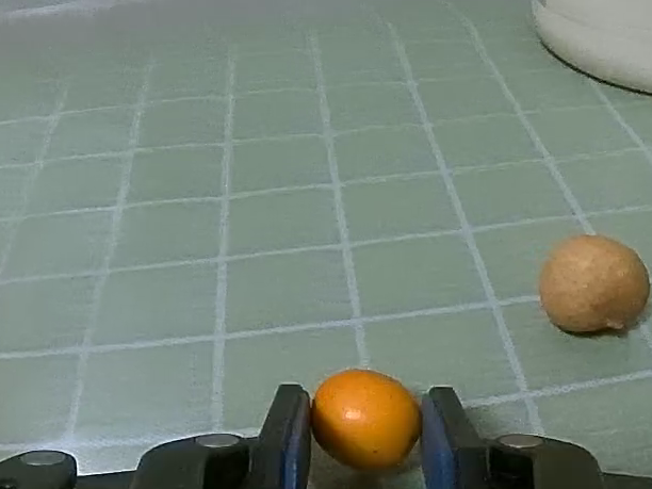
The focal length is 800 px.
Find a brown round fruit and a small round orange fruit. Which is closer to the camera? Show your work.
Brown round fruit: at (595, 284), depth ≈ 19.1 cm
Small round orange fruit: at (364, 413), depth ≈ 14.4 cm
Compare the depths: 14.4 < 19.1
Answer: small round orange fruit
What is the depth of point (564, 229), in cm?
24.4
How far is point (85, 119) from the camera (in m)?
0.33
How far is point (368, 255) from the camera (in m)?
0.24
